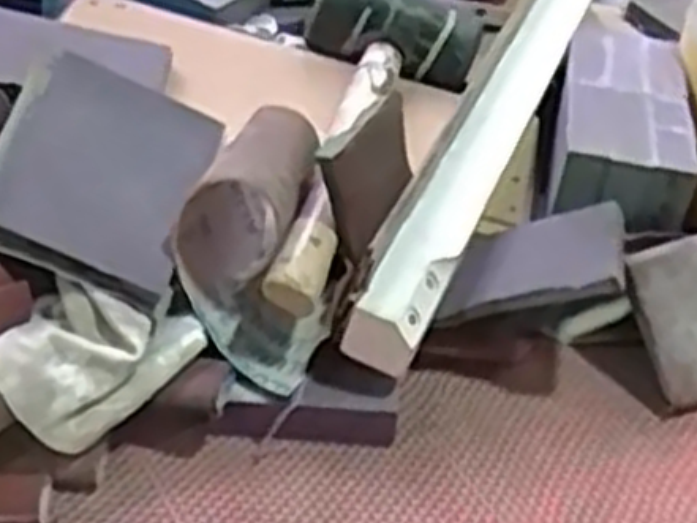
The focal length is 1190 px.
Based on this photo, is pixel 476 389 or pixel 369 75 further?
pixel 369 75

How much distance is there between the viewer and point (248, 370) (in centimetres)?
60.4

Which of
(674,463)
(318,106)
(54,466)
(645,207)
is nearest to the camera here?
(54,466)

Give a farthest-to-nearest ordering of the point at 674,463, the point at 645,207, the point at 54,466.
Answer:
the point at 645,207, the point at 674,463, the point at 54,466

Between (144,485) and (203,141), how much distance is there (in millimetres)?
189

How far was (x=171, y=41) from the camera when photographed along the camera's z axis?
0.757m

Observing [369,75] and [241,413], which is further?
[369,75]

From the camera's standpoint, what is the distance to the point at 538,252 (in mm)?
667

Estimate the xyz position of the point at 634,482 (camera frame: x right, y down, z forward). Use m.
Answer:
(0.145, 0.112, 0.610)

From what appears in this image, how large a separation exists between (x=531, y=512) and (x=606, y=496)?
1.57 inches

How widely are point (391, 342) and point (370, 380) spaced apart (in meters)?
0.026

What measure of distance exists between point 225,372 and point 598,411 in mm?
204

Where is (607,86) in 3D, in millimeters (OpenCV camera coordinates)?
(161, -109, 753)

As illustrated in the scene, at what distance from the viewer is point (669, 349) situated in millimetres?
647

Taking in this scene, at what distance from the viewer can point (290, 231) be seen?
2.002 ft

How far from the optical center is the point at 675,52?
2.632 ft

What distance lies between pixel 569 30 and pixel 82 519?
1.585 feet

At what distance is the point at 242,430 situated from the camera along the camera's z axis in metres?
0.604

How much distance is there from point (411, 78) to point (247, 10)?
0.433 ft

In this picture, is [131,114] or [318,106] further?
[318,106]

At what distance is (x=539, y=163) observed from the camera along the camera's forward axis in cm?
76.7

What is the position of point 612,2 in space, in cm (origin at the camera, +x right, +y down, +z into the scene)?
(21.2, -20.9, 97.4)

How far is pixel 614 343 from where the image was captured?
2.230 ft
